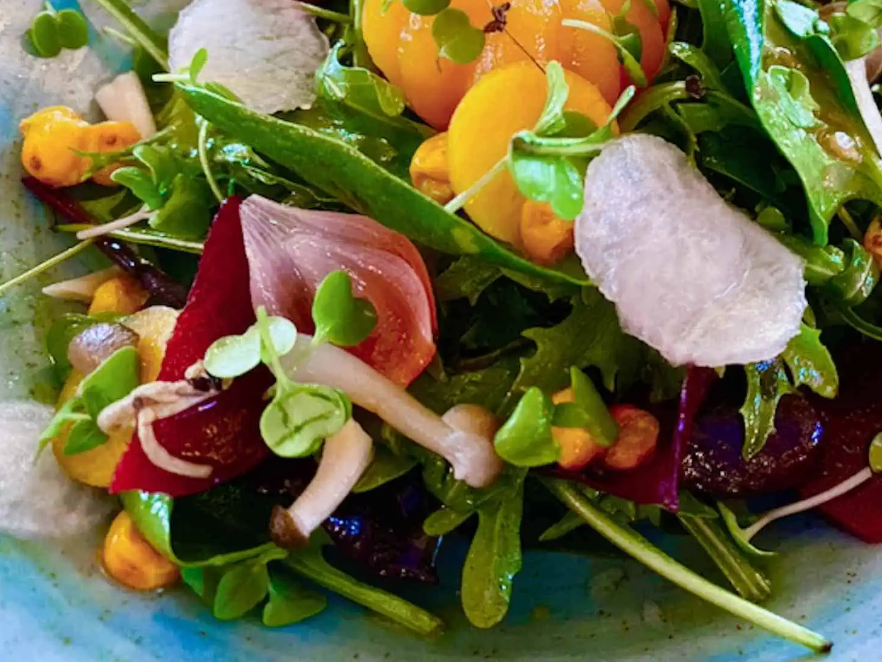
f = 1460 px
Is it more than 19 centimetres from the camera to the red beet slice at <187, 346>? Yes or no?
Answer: yes
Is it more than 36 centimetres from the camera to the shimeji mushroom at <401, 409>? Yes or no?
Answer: no
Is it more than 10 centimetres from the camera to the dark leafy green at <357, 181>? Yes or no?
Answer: yes
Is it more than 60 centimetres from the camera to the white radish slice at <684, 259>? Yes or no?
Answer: no
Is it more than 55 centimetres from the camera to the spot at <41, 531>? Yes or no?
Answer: no
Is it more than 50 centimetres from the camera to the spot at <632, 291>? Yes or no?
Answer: no
